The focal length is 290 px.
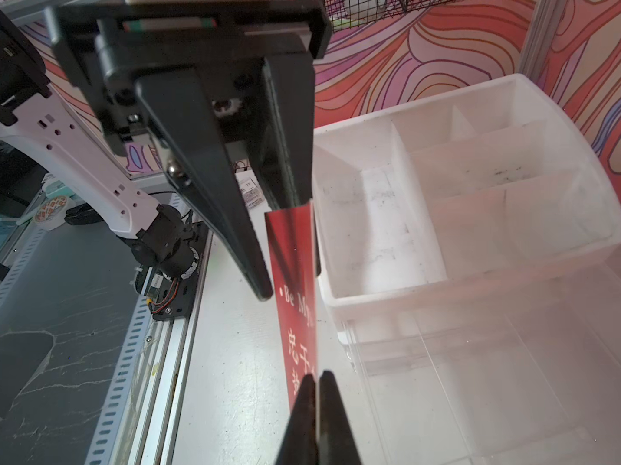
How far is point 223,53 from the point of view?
11.2cm

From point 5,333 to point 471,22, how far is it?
1096 mm

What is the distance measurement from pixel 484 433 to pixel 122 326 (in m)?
0.593

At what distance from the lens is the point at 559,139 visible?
24.3 cm

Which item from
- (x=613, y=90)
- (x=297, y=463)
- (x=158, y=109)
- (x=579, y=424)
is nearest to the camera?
(x=297, y=463)

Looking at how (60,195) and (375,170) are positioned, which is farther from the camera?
(60,195)

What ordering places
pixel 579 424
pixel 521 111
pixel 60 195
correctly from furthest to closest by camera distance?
pixel 60 195
pixel 579 424
pixel 521 111

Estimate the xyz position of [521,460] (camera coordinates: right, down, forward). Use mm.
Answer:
(237, 238, 325)

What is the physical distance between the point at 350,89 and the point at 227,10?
599 millimetres

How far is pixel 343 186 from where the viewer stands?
327mm

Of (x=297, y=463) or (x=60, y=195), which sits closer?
(x=297, y=463)

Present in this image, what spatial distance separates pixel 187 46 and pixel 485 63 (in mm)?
728

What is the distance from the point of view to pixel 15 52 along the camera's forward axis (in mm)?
304

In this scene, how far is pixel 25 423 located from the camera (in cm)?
49.3

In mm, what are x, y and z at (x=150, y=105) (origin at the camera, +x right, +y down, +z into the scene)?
(-56, -42, 103)

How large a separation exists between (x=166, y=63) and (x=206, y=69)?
1.4 centimetres

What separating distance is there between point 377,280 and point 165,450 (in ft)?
1.271

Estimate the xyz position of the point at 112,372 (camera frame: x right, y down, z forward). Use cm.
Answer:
(-33.0, 21.7, 50.8)

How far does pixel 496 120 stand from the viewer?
0.293m

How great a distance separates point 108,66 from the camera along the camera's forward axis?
0.100 meters

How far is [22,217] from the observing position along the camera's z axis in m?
0.823

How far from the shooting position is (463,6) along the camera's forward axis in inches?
21.17

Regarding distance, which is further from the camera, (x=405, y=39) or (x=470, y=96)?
(x=405, y=39)
